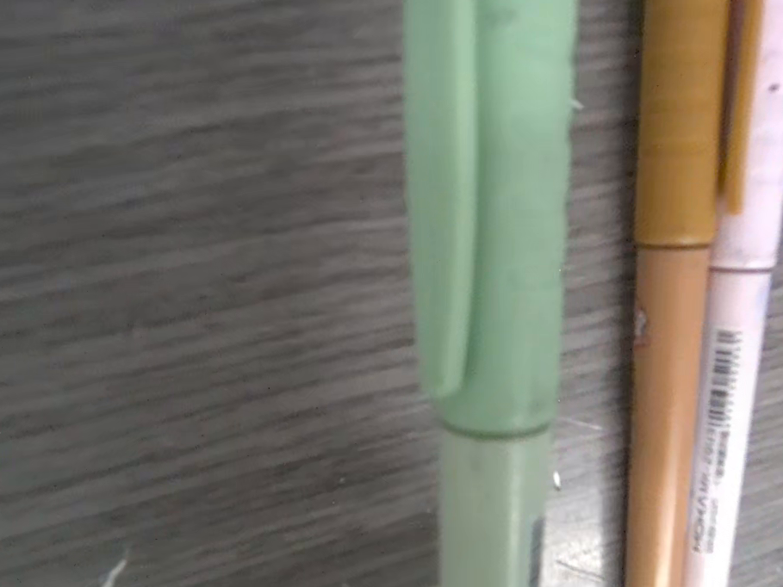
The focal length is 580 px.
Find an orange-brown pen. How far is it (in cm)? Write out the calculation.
Pixel: (677, 75)
Endpoints: (636, 273), (707, 276)
Size in pixels = √((707 − 636)² + (276 − 273)²) = 71 px
Real size ≈ 1.1 cm
Depth = focal length × real size / size in pixels = 580 × 1.1 / 71 = 9.0 cm
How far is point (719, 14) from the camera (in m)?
0.088
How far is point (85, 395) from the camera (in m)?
0.087
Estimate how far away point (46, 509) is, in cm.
8.9
